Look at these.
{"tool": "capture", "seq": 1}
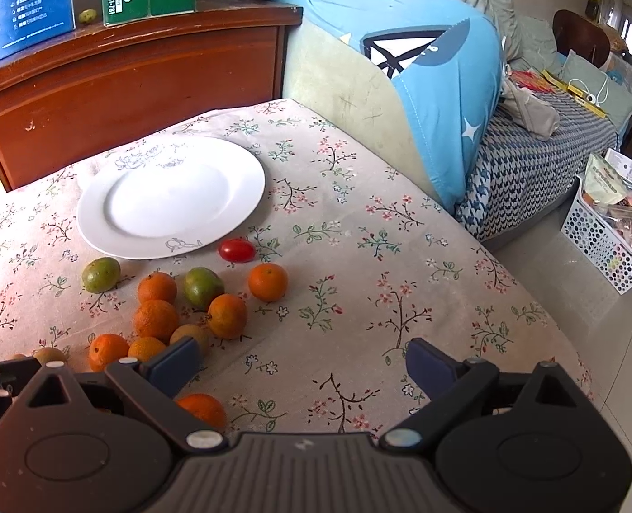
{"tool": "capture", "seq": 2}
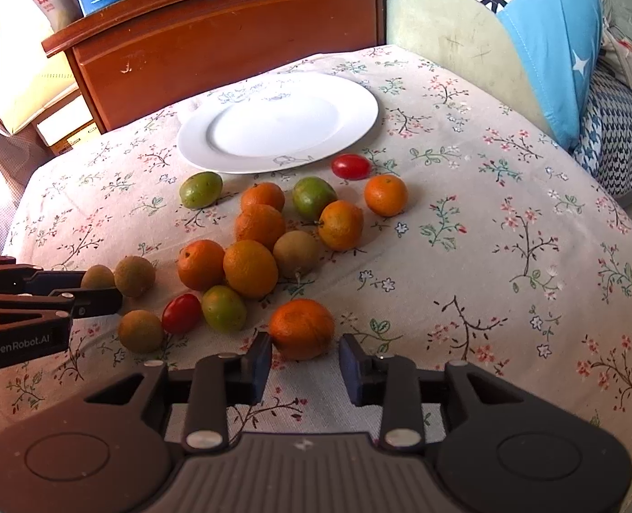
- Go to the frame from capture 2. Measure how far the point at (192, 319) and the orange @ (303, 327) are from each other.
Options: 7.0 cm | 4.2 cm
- 7.0 cm
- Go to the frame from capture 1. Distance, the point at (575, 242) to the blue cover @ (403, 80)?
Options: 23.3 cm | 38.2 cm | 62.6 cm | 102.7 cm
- 102.7 cm
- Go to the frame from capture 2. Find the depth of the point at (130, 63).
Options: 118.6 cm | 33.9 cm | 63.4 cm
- 33.9 cm
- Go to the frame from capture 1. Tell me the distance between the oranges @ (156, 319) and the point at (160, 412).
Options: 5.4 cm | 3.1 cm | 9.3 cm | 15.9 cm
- 15.9 cm
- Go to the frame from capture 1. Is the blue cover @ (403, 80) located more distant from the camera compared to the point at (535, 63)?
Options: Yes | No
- No
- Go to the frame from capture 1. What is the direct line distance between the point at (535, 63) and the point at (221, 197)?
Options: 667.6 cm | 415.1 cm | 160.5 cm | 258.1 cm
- 160.5 cm
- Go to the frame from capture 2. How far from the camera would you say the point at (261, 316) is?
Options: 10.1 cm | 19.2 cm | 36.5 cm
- 19.2 cm
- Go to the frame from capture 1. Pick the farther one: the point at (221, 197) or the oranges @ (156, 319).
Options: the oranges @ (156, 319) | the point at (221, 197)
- the point at (221, 197)
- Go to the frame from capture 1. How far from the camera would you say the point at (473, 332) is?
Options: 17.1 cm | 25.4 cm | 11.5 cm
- 25.4 cm
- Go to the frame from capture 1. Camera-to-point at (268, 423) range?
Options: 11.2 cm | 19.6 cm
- 19.6 cm
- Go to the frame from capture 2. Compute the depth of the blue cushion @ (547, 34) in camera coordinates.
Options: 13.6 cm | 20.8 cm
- 20.8 cm
